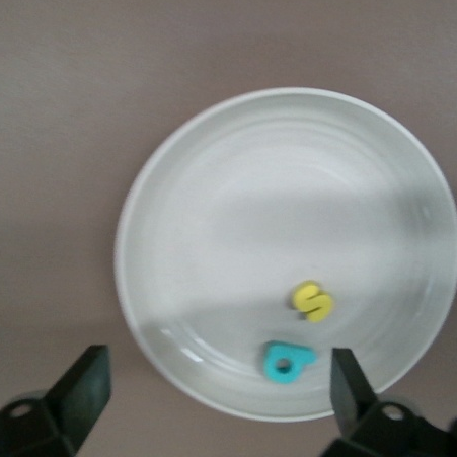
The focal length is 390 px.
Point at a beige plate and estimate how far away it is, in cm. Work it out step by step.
Pixel: (228, 173)
Opposite edges: (129, 325), (446, 181)
Size in the image = sqrt((446 - 129)^2 + (325 - 181)^2) = 348 px
Real size: about 19.7 cm
Distance from the camera = focal length * real size / size in the image = 390 * 19.7 / 348 = 22.1 cm
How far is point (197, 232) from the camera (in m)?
0.235
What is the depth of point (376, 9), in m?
0.225
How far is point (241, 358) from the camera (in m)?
0.249
